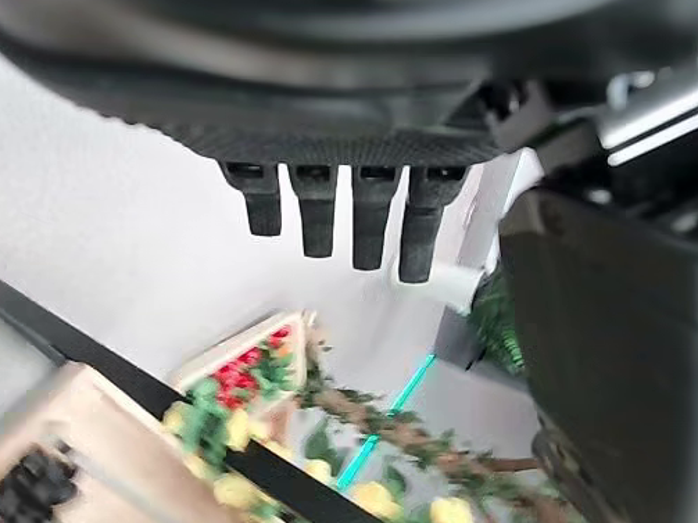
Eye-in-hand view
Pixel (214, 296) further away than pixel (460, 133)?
yes

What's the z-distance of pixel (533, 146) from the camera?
58mm

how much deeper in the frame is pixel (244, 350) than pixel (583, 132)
951mm

